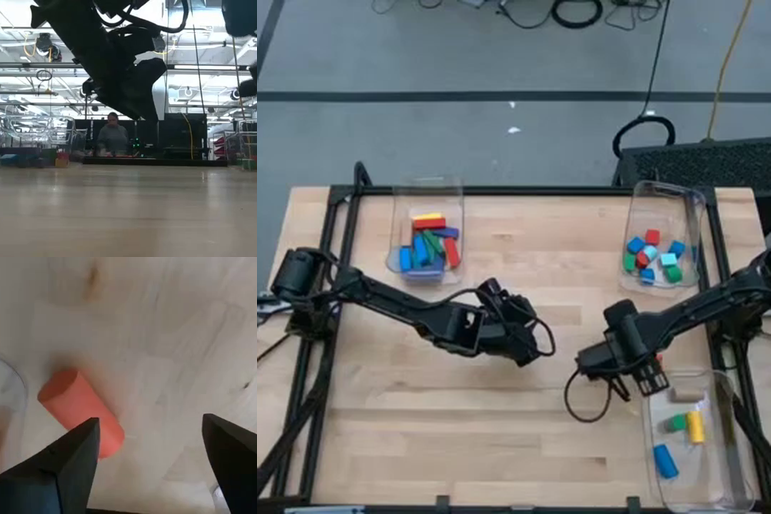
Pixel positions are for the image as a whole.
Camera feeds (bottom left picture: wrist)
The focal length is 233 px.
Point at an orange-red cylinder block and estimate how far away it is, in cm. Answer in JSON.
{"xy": [81, 413], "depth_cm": 14.5}
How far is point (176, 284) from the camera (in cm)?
12.7
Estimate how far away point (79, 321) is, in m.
0.135
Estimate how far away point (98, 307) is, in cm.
13.1
